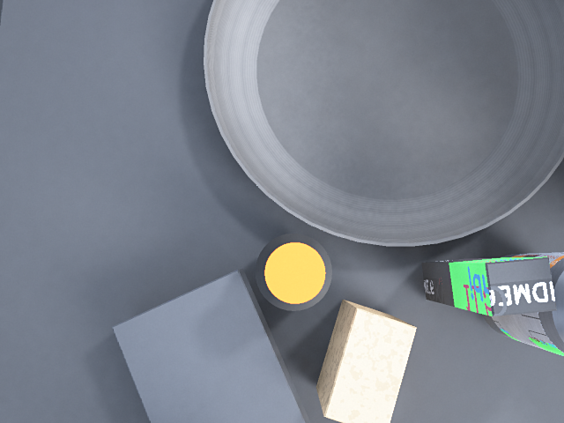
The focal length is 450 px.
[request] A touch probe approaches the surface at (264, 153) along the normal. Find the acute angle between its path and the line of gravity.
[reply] Around 24 degrees
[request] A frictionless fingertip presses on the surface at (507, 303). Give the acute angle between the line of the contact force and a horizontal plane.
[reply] Around 90 degrees
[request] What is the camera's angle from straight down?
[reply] Around 6 degrees
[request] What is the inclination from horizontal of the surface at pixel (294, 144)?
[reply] Around 0 degrees
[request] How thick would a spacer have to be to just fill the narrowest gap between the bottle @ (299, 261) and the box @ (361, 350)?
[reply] Around 2 cm
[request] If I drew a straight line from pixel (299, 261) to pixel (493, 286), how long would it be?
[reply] Around 9 cm
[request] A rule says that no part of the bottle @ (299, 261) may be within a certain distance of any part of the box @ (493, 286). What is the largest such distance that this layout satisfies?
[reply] Around 7 cm
